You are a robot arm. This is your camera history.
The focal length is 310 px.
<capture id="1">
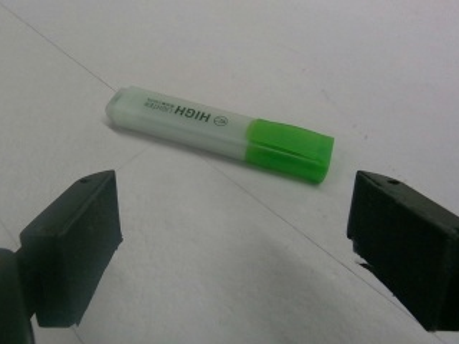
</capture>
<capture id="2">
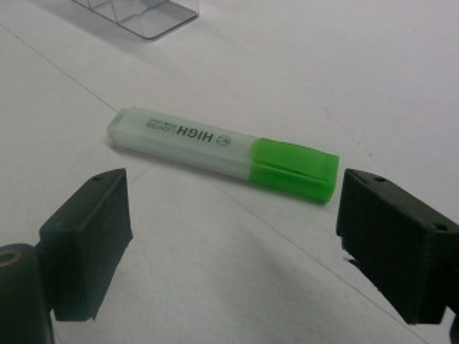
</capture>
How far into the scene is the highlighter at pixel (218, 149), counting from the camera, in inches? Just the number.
6
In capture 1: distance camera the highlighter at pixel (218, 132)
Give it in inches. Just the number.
6
